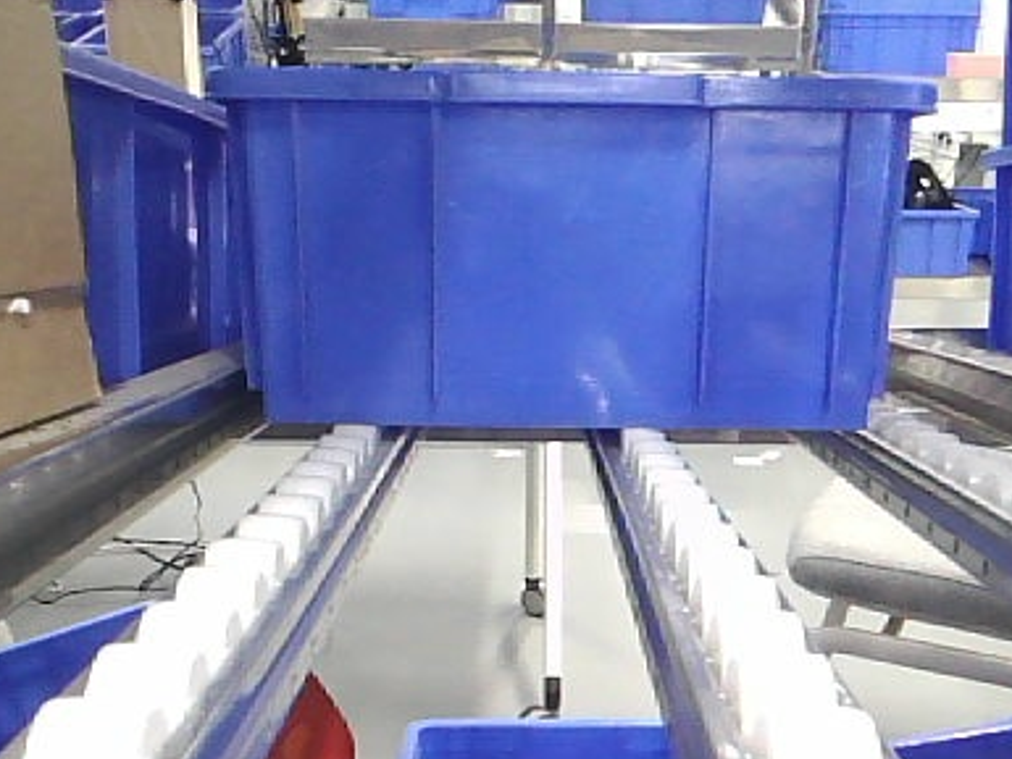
If the white roller tracks were dragged vertically to the bottom of the photo, would the bottom-left quarter contain it?
yes
Panning which way, right or left, would bring the white roller tracks through the centre of the view before it exits?
left
